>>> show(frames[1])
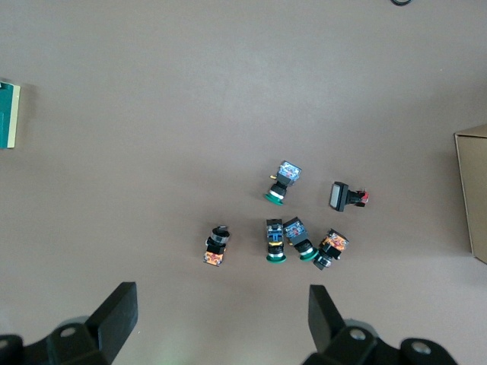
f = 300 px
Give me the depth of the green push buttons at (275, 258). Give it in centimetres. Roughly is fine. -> 56
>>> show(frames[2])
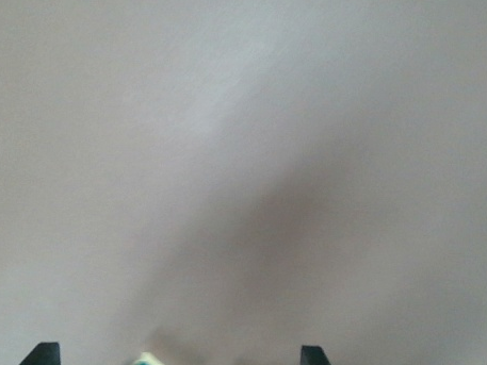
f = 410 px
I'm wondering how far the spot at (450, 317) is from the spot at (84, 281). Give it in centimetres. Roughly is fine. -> 36
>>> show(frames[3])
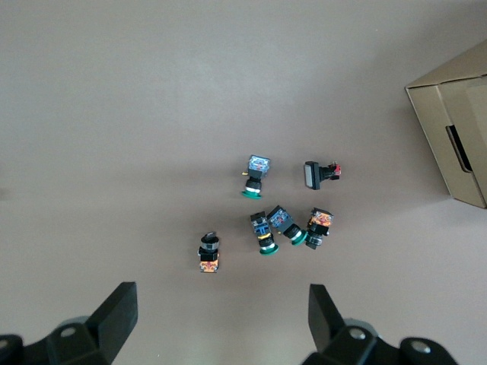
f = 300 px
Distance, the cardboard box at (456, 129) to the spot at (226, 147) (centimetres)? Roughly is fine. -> 39
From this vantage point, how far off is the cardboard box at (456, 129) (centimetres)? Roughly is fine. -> 47
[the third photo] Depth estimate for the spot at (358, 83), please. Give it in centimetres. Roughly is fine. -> 54
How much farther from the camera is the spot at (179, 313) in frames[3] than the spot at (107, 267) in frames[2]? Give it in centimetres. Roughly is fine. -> 23
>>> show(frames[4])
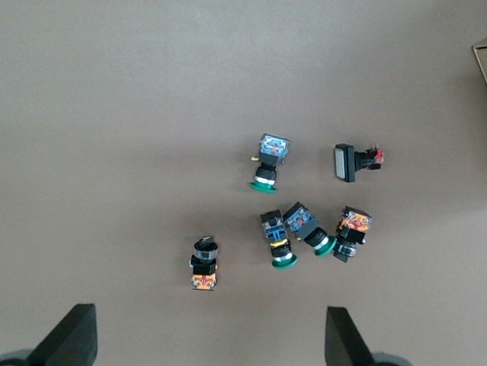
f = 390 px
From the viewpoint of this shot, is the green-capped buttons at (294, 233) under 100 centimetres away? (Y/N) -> Y.
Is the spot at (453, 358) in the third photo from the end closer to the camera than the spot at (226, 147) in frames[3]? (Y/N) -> Y.
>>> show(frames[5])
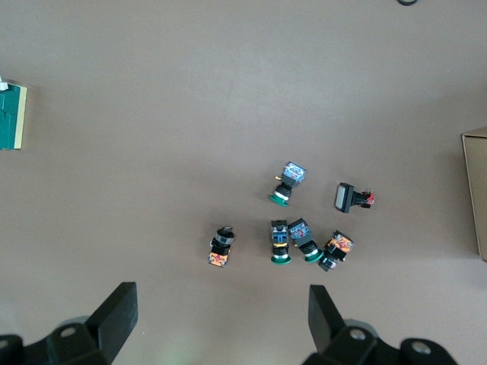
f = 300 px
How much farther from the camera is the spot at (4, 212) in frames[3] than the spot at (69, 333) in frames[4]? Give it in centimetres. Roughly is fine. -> 44
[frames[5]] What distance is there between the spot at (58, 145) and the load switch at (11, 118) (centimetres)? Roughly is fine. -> 9
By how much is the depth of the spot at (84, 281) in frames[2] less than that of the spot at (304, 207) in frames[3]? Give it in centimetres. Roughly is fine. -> 19
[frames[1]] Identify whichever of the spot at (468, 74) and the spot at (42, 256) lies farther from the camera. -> spot at (42, 256)
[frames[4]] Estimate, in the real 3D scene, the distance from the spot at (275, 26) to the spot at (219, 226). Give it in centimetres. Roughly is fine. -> 29
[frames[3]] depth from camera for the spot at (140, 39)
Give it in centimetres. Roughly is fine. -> 51
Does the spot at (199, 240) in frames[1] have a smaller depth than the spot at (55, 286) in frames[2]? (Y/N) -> N.
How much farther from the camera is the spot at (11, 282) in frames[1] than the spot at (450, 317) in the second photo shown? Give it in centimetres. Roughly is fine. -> 23
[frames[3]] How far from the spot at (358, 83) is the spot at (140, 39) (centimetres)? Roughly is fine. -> 40
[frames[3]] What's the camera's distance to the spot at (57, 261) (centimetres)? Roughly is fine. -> 59
